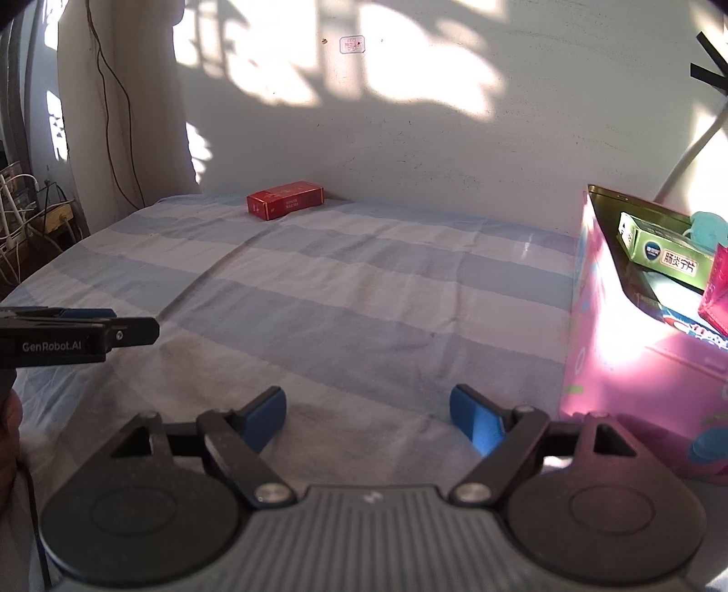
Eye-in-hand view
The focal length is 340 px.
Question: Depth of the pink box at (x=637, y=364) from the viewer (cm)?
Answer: The photo places the pink box at (x=637, y=364) at a depth of 9.6 centimeters.

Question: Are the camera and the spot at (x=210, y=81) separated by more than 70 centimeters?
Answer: no

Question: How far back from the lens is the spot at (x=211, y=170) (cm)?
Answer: Seen from the camera, the spot at (x=211, y=170) lies at a depth of 50.9 centimeters.

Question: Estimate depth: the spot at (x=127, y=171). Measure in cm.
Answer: The photo places the spot at (x=127, y=171) at a depth of 56.1 centimeters.

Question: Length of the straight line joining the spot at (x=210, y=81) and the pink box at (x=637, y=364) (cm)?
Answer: In the real scene, the spot at (x=210, y=81) and the pink box at (x=637, y=364) are separated by 61.9 centimeters, point to point.

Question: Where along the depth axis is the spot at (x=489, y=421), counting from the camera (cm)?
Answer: In camera coordinates, the spot at (x=489, y=421) has a depth of 10.4 centimeters.

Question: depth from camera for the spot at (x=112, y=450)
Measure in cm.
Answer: The distance between the camera and the spot at (x=112, y=450) comes out to 6.1 centimeters.

